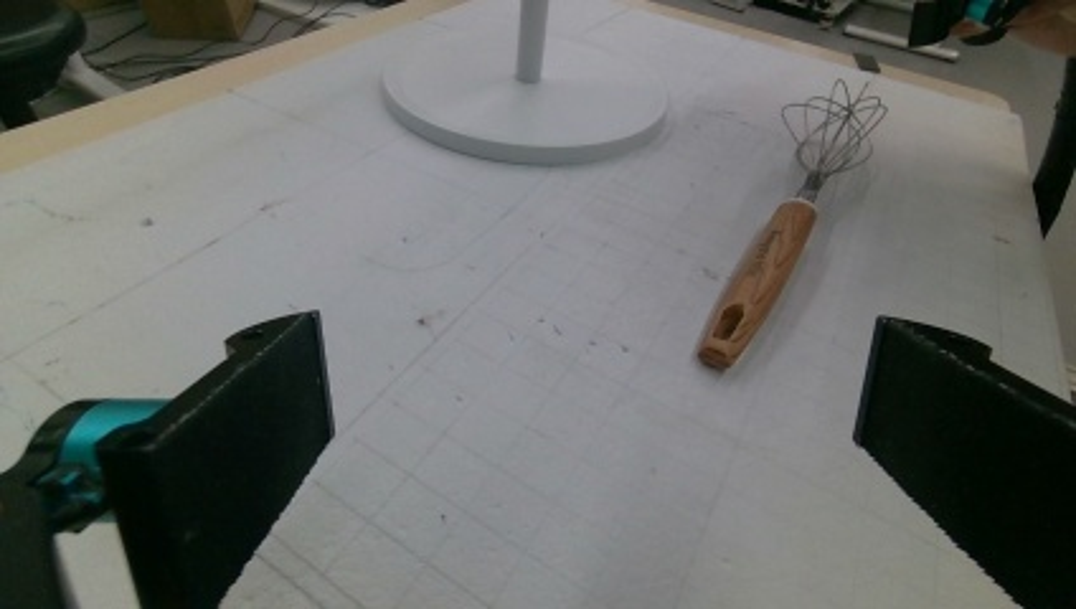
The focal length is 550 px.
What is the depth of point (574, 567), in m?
0.175
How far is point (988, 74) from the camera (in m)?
2.262
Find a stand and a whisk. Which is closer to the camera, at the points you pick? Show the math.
Stand: at (529, 97), depth ≈ 38.7 cm
Whisk: at (782, 229), depth ≈ 28.0 cm
Compare the depths: 28.0 < 38.7
Closer to the camera: whisk
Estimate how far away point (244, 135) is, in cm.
34.0
